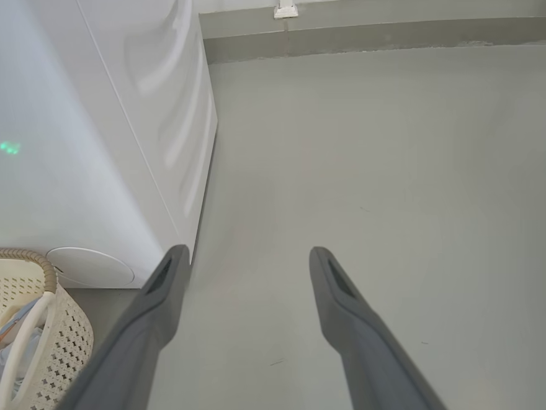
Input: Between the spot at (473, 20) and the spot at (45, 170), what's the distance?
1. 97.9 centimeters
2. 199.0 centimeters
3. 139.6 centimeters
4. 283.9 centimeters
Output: 1.
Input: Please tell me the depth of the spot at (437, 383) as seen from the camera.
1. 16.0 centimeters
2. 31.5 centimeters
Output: 2.
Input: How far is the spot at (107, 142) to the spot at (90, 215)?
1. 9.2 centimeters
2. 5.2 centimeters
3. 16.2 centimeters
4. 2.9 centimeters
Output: 1.
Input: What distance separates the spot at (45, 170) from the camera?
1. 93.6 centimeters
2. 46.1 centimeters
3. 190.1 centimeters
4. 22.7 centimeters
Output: 4.
